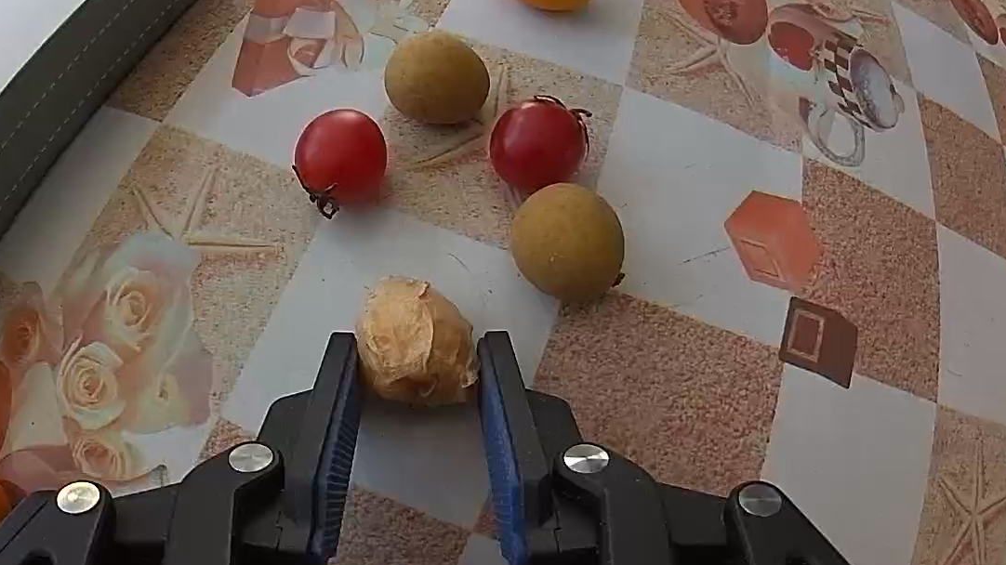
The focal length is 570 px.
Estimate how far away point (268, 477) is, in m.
0.074
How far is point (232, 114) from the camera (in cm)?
16.3
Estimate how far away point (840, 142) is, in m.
0.155
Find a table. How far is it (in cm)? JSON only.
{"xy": [693, 328], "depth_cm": 12.8}
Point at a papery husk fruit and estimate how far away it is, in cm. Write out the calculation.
Position in the image: (416, 340)
Opposite edges: (415, 279), (415, 405)
Apparent size = 405 - 279 = 126 px
Real size: about 2.6 cm
Depth = focal length * real size / apparent size = 570 * 2.6 / 126 = 11.8 cm
